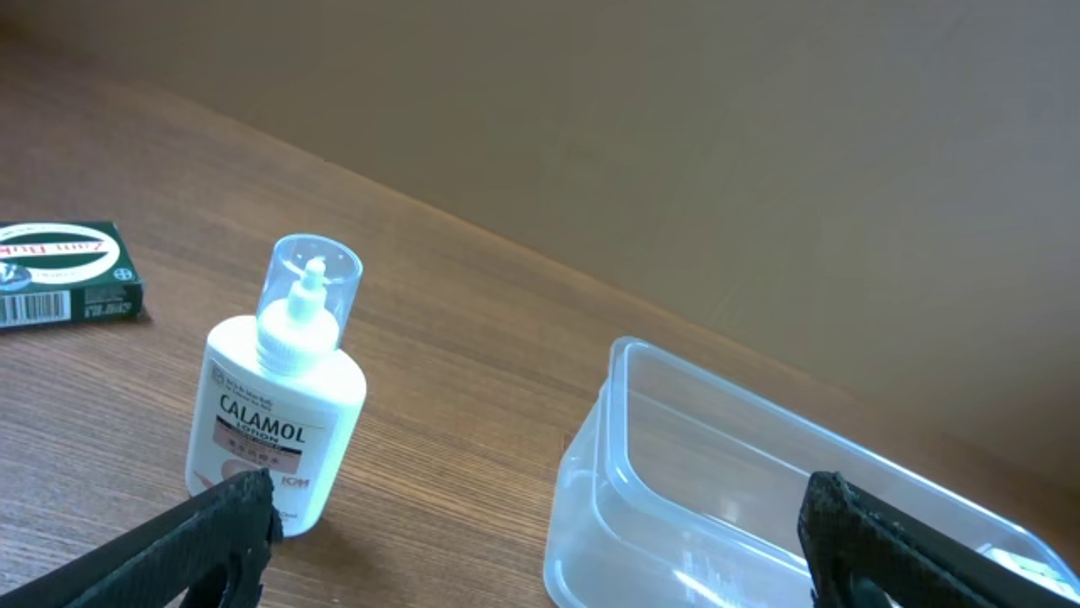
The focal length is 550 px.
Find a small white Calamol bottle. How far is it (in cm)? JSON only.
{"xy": [282, 387], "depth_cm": 19.4}
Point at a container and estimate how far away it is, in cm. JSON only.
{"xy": [692, 458], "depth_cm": 36.6}
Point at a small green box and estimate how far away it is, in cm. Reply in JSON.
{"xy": [70, 277], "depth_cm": 27.7}
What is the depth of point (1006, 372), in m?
0.691
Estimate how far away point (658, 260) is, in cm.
62.9
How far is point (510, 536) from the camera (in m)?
0.299
